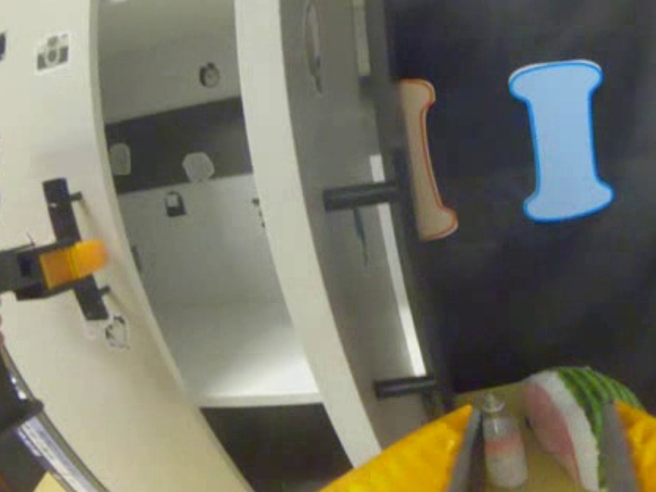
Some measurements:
<question>What is the true 3D distance from pixel [112, 194] to pixel [355, 383]? Answer in a sentence.</question>
<answer>I get 17 in.</answer>
<question>Judging from the image, how far is pixel [196, 402] from pixel [235, 338]? Tell me briefly.</question>
<answer>6 in</answer>
<question>From where the camera stands, is pixel [612, 350] or pixel [112, 194] closer? Tell me briefly.</question>
<answer>Looks like pixel [112, 194].</answer>
<question>Relative to the camera, is pixel [235, 338] nearer than pixel [287, 46]?</question>
<answer>no</answer>
<question>Give the depth of pixel [355, 383] relative to the camera. Tell me briefly.</question>
<answer>Estimated at 8 in.</answer>
<question>how far away is pixel [308, 297] from the camera in this shot
Tell me briefly.</question>
<answer>About 7 in.</answer>
<question>Quick one: depth of pixel [196, 402]? Answer in a sentence.</question>
<answer>I'd estimate 23 in.</answer>
